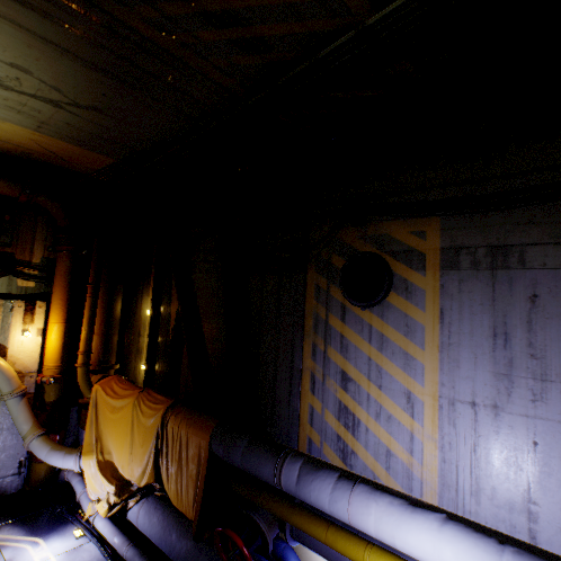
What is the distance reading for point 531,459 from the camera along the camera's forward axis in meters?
4.13

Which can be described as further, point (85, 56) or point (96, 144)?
point (96, 144)

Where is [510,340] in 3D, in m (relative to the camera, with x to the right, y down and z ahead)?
(2.58, 0.67, 4.31)

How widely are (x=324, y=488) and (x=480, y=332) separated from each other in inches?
101

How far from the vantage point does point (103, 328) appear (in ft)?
27.6

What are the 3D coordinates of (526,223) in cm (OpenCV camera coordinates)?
(279, -66, 430)

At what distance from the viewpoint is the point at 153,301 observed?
8605 millimetres

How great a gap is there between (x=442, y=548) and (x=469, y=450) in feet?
4.36

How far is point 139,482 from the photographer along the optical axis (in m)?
6.47

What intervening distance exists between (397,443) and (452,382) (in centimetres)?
112

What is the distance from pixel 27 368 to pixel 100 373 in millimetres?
1504

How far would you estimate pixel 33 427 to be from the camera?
23.4ft

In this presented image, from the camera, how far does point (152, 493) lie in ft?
21.6

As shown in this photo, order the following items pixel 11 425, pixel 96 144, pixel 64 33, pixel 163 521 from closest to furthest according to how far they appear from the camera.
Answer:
pixel 64 33
pixel 163 521
pixel 96 144
pixel 11 425

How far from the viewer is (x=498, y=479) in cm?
430

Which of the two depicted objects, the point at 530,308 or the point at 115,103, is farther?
the point at 115,103

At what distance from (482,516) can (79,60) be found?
7.17 m

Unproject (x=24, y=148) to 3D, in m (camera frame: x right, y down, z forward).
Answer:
(-5.26, -2.72, 6.90)

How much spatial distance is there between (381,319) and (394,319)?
193 mm

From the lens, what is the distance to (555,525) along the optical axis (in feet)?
13.0

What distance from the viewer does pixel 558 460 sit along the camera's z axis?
4.00 meters

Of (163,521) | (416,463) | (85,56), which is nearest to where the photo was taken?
(85,56)

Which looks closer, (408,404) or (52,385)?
(408,404)
